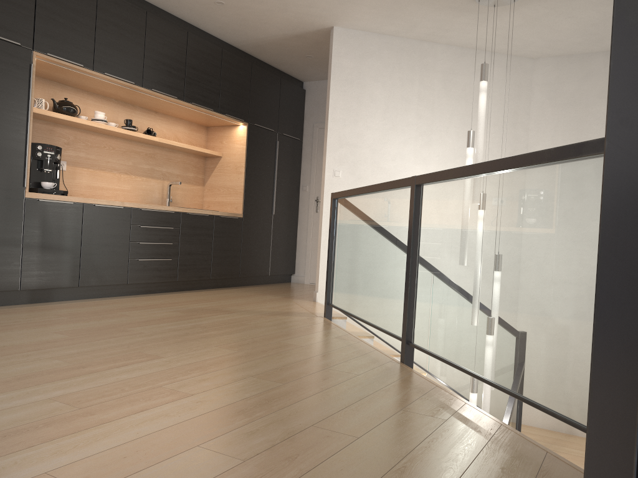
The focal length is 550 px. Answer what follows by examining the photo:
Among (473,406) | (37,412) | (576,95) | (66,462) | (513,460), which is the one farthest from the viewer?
(576,95)

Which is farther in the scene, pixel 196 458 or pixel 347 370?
pixel 347 370

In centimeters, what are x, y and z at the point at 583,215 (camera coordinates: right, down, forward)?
(84, -8, 175)

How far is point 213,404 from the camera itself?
207 cm

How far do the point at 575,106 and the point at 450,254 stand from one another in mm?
4067

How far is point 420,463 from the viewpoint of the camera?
1.63 meters

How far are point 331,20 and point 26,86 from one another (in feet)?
8.93

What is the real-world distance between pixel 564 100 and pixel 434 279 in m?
4.06

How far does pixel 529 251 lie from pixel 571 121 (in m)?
4.40

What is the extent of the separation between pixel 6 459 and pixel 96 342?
156cm

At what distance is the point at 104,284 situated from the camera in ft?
15.6

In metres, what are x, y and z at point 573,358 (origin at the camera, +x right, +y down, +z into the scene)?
(0.81, 0.38, 1.76)

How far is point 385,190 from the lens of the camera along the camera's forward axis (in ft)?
11.1

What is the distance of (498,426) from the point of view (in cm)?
201

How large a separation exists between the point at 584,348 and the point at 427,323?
1070 mm

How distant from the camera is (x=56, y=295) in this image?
4.42 m

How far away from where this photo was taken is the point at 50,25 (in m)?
4.20

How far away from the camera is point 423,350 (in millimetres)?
2748

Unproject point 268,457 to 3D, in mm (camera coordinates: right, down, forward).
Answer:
(-146, 638, 1613)

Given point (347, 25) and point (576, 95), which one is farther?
point (576, 95)

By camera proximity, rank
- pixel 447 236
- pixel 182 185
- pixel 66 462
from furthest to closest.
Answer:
pixel 182 185
pixel 447 236
pixel 66 462

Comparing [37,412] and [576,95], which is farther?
[576,95]

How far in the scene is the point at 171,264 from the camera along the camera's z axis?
5.42 meters
